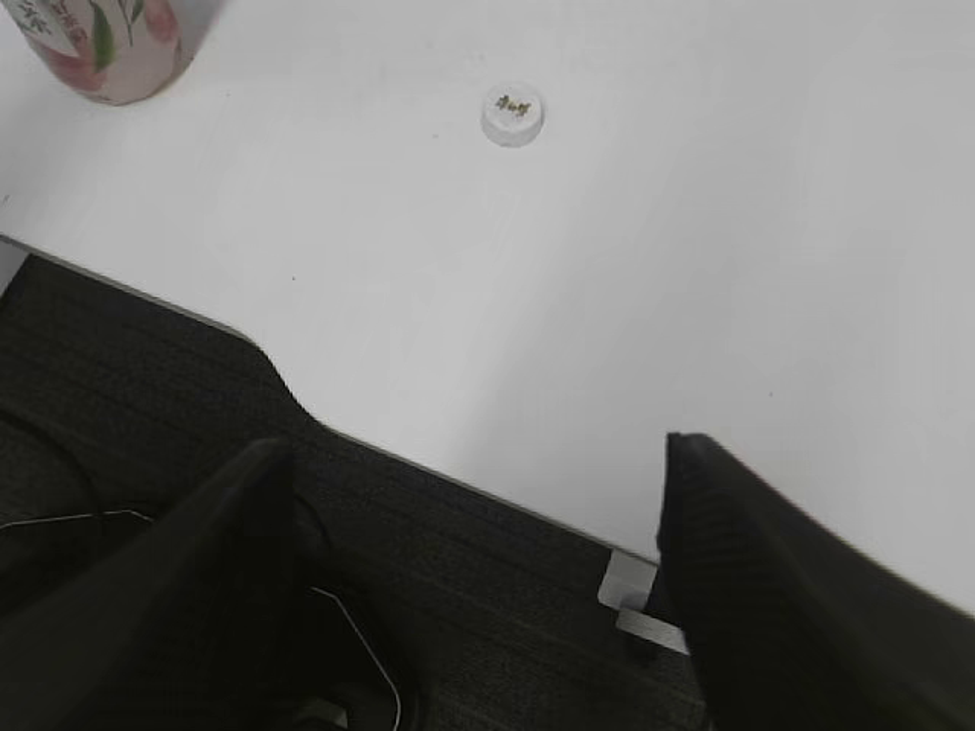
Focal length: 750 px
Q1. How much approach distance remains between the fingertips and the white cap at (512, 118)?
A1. 0.261 m

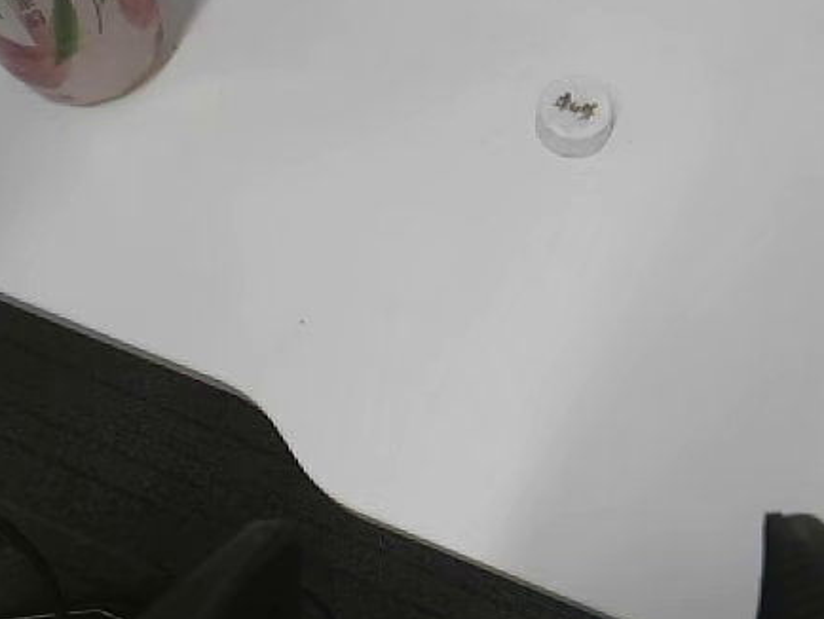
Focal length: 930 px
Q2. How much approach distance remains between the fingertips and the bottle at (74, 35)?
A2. 0.256 m

